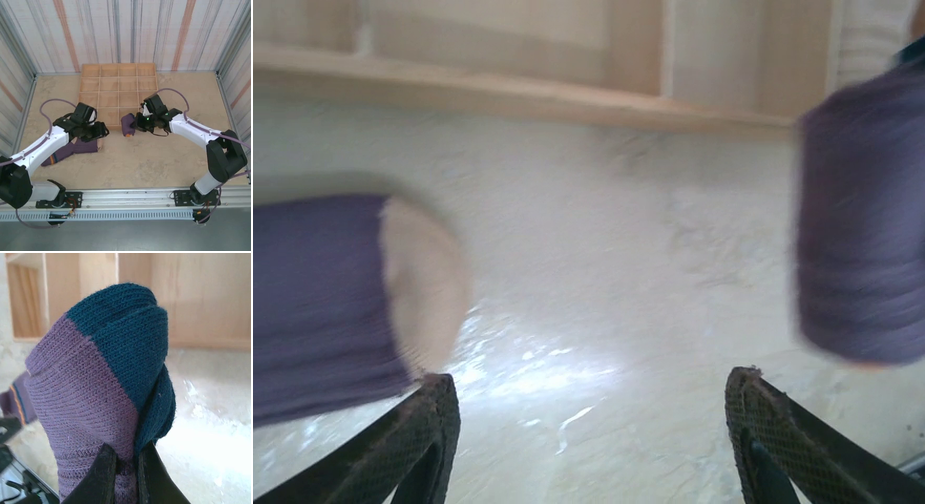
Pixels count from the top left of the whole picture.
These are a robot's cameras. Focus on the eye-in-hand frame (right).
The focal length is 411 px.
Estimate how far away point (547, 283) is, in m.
0.211
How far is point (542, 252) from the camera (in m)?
0.207
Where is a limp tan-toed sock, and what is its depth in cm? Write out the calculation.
Position in the image: (327, 294)
Edges: (361, 194), (361, 404)
Apparent size = 404 - 194 = 210 px
Physical size ≈ 8.9 cm
Depth = focal length · physical size / apparent size = 411 · 8.9 / 210 = 17.4 cm
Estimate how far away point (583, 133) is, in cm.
20.9
